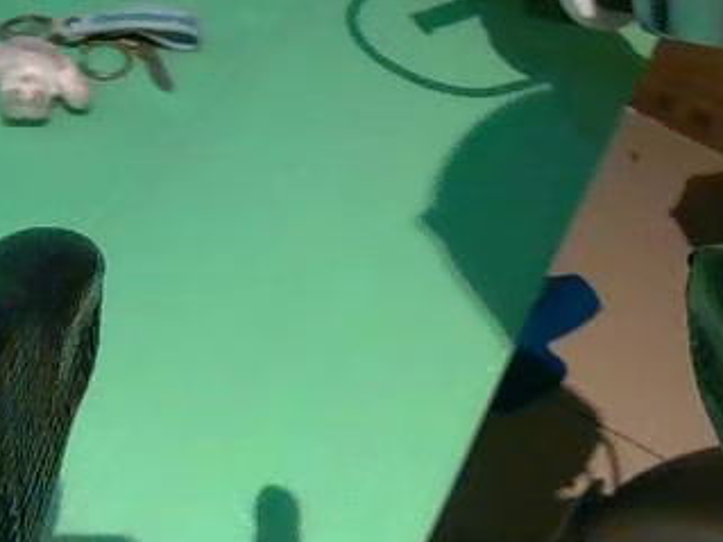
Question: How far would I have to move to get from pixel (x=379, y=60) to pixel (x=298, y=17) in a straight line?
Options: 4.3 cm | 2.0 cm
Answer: 4.3 cm

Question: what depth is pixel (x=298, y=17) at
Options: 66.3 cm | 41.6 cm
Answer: 41.6 cm

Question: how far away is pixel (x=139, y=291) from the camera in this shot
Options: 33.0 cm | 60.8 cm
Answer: 33.0 cm

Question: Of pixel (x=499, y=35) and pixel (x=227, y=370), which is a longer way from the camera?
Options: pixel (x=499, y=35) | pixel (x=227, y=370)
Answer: pixel (x=499, y=35)

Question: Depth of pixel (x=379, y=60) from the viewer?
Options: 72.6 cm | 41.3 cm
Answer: 41.3 cm

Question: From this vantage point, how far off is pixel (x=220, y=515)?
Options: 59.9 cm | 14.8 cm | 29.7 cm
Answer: 29.7 cm

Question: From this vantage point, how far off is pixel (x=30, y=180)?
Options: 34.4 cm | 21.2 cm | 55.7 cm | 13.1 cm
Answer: 34.4 cm

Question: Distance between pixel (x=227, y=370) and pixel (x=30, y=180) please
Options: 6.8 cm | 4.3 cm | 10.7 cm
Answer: 10.7 cm

